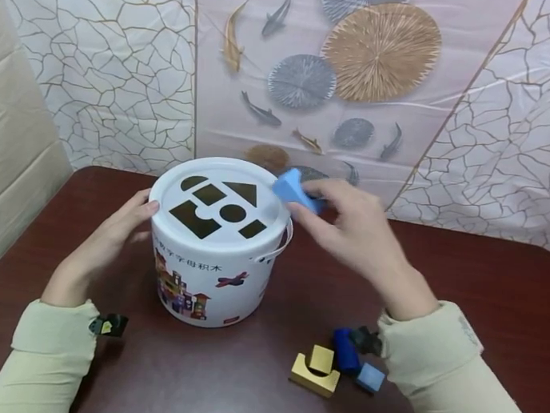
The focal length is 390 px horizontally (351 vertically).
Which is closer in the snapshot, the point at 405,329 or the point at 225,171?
the point at 405,329

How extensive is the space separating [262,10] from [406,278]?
0.394m

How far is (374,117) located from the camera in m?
0.602

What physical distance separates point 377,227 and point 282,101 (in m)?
0.295

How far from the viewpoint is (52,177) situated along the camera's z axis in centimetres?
73.2

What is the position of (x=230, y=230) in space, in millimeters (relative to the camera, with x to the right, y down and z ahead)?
(-54, 31, 468)

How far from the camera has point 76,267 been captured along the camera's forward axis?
1.420ft

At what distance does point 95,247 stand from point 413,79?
481 millimetres

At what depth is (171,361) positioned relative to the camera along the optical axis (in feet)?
1.790

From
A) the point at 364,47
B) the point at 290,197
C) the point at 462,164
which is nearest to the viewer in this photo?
the point at 290,197

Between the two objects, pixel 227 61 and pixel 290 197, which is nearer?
pixel 290 197

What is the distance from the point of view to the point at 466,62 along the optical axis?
20.23 inches

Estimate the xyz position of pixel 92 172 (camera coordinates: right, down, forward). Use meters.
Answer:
(-0.391, -0.078, 0.798)

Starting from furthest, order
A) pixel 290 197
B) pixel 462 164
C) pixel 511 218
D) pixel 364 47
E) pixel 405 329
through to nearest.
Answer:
pixel 511 218 → pixel 462 164 → pixel 364 47 → pixel 290 197 → pixel 405 329

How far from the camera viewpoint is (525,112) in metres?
0.563

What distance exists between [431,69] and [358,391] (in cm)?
49.5

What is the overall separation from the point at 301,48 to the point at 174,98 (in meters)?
0.236

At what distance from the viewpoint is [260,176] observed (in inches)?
21.20

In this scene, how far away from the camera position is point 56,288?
43.2cm

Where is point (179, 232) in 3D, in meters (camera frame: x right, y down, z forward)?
(-0.113, 0.033, 0.452)

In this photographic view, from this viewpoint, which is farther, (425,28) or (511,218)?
(511,218)

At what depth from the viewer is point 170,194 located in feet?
1.615

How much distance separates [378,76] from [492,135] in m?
0.209
